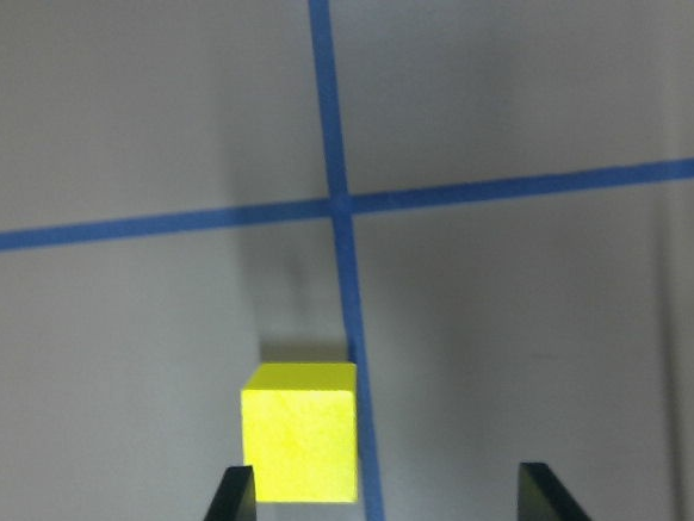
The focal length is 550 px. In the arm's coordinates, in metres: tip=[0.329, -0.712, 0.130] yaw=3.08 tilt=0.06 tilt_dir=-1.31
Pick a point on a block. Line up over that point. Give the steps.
Block: pixel (297, 405)
Where the gripper would land: (372, 384)
Offset right in the picture ≈ -0.033 m
Offset up in the picture ≈ 0.003 m
Picture right, in the arm's axes = (cos(yaw), sin(yaw)) = (cos(3.08), sin(3.08)) = (-0.998, 0.062)
Picture up, in the arm's axes = (-sin(yaw), cos(yaw)) = (-0.062, -0.998)
Move = offset right · picture right + offset up · picture up = -0.033 · (-0.998, 0.062) + 0.003 · (-0.062, -0.998) = (0.033, -0.005) m
Target = tip + move = (0.329, -0.712) + (0.033, -0.005) = (0.362, -0.717) m
Length of the move = √(0.033² + (-0.005)²) = 0.033 m
Lined up already (within 0.02 m)? 0.033 ≥ 0.02, so no
